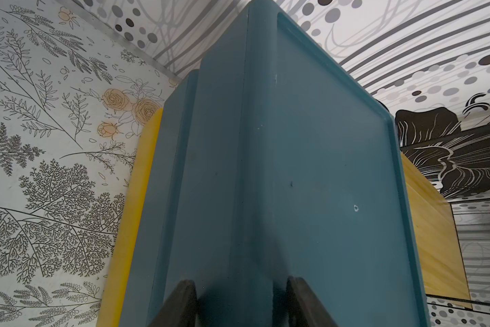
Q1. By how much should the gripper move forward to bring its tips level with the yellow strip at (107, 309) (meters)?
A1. approximately 0.060 meters

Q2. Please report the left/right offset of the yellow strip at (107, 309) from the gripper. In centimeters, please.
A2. 11.4 centimeters to the left

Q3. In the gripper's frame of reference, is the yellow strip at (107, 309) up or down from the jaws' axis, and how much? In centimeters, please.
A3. 11.2 centimeters down

